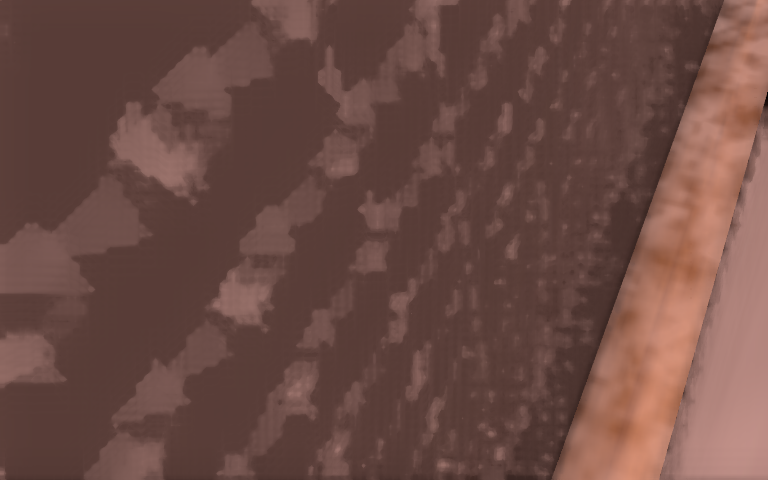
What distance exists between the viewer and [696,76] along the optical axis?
0.874 m

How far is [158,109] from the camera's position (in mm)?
96

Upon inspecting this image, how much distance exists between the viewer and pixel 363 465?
0.658ft

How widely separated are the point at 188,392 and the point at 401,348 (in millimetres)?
93

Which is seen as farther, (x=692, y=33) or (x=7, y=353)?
(x=692, y=33)

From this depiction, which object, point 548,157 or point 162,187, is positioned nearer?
point 162,187

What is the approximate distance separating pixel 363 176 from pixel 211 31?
0.059 m

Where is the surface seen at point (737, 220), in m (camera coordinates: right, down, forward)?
(0.236, -0.013, 0.480)

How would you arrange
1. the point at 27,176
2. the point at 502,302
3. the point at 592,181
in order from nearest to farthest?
the point at 27,176, the point at 502,302, the point at 592,181

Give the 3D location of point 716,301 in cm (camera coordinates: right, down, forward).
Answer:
(19.4, 3.6, 41.9)

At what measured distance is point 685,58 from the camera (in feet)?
2.298

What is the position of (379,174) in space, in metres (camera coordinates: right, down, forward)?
(-0.001, -0.015, 0.162)

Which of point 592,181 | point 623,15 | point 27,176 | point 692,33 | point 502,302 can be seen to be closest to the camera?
point 27,176

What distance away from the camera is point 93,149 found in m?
0.088

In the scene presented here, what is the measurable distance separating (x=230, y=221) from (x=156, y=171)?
20 millimetres

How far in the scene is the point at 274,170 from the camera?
124 mm

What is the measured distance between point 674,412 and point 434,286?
49.6cm

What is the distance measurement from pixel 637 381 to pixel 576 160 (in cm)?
36.5

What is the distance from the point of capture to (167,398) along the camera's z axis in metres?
0.114

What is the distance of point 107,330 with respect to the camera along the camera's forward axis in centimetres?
9.9

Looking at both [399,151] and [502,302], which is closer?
[399,151]

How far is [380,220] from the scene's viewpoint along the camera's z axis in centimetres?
16.9

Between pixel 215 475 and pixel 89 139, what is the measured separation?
72 mm
